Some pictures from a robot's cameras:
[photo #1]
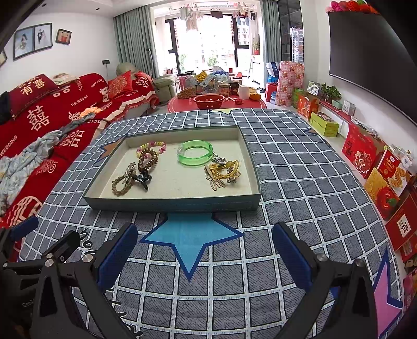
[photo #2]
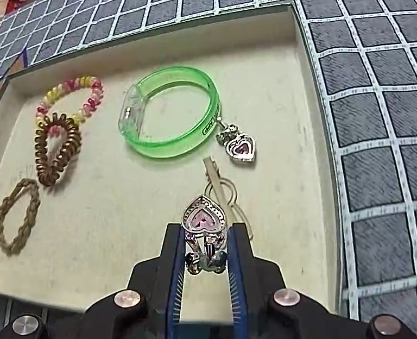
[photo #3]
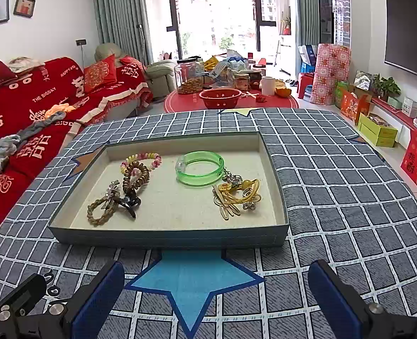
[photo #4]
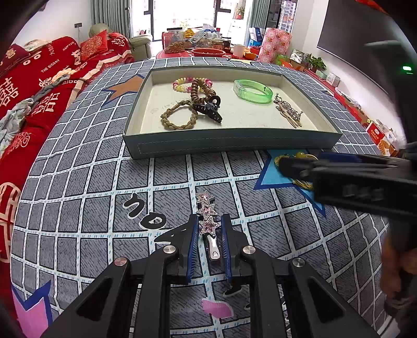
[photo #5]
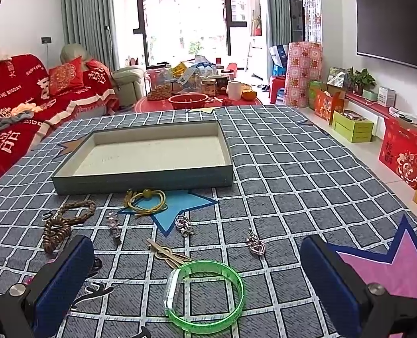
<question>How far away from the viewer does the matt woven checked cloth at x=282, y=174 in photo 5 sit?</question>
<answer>Roughly 0.383 meters</answer>
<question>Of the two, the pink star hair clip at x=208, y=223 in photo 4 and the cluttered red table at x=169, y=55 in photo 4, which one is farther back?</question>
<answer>The cluttered red table</answer>
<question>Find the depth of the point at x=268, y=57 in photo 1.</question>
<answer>Roughly 2.396 meters</answer>
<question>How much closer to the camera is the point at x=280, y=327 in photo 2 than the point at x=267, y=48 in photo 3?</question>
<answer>4.084 meters</answer>
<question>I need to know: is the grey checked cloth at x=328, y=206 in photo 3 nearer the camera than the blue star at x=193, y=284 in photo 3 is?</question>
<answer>No</answer>
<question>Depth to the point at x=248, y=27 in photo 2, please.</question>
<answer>Roughly 0.241 meters</answer>
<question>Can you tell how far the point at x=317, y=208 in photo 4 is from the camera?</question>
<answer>Roughly 0.144 meters</answer>
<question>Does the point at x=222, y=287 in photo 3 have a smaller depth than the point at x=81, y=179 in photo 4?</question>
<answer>No</answer>
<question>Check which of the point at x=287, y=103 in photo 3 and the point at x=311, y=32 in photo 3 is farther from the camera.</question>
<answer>The point at x=311, y=32 in photo 3</answer>
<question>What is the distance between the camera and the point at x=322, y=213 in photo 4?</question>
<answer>Roughly 0.140 meters</answer>
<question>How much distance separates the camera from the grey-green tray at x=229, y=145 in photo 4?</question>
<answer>Roughly 0.168 meters</answer>
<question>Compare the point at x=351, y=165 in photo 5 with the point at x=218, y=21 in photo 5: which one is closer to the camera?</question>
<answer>The point at x=351, y=165 in photo 5</answer>
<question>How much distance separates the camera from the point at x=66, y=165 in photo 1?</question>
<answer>Roughly 0.708 meters</answer>
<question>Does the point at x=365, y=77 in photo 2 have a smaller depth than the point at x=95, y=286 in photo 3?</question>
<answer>No</answer>
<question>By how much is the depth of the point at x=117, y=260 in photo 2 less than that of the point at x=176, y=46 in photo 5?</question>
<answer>4.224 meters</answer>
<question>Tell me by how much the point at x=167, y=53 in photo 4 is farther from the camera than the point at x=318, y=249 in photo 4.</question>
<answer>Roughly 0.757 meters</answer>
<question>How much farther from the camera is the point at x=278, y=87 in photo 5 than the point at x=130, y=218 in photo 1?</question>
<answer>2.601 meters</answer>
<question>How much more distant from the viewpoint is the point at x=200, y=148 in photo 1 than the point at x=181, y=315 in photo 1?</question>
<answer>Roughly 0.223 meters</answer>
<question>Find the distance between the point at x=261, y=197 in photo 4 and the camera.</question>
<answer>Roughly 0.147 meters</answer>
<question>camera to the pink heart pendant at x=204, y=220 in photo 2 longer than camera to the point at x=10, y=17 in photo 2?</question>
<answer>No</answer>
